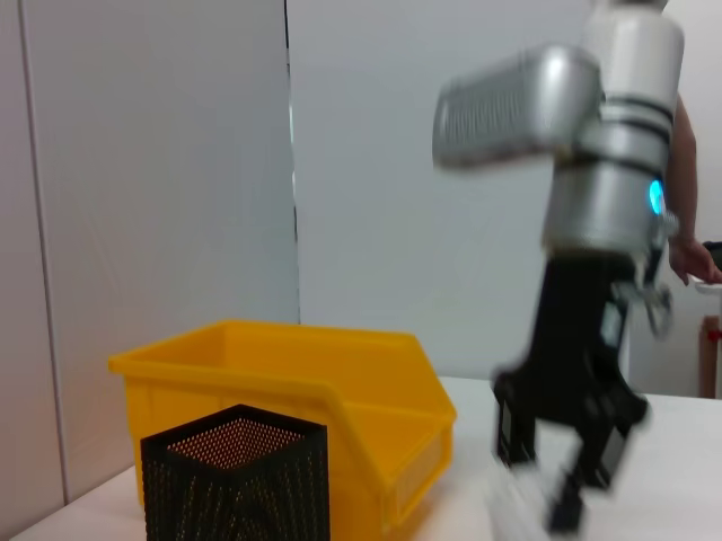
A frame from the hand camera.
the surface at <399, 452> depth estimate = 52.3 centimeters
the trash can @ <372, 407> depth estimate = 55.1 centimeters
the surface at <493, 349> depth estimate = 83.4 centimeters
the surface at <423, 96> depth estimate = 81.2 centimeters
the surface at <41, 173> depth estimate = 49.8 centimeters
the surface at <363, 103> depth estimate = 83.8 centimeters
